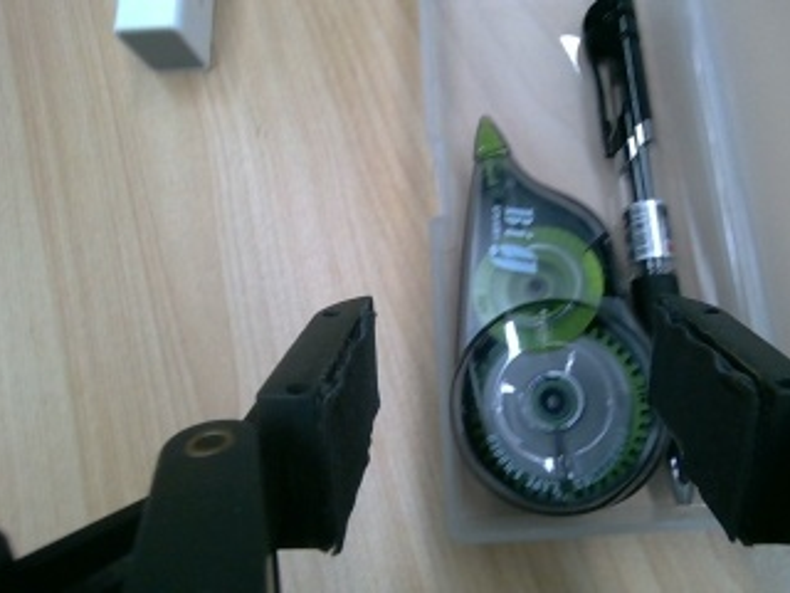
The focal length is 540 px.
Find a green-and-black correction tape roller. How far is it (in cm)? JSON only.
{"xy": [559, 428], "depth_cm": 10.4}
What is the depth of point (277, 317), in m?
0.147
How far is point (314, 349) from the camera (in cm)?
8.0
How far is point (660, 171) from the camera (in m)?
0.152
